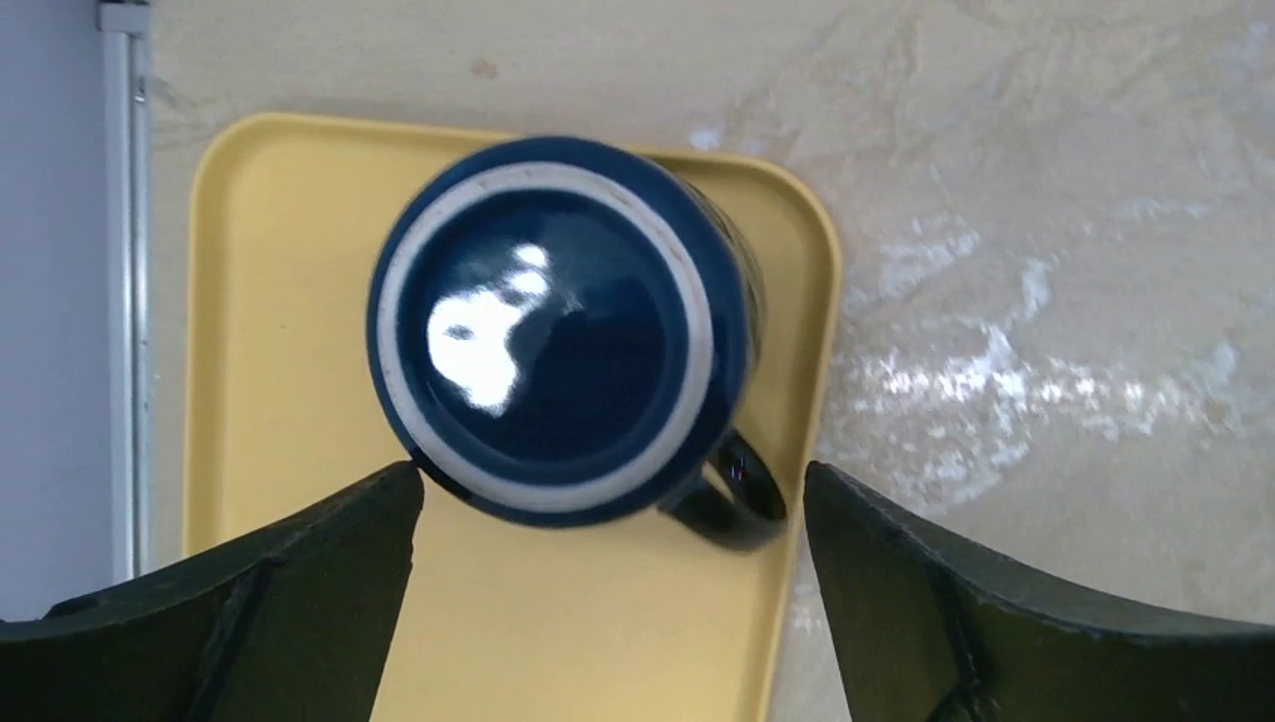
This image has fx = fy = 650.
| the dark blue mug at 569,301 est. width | 0.083 m |
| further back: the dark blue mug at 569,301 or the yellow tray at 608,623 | The yellow tray |
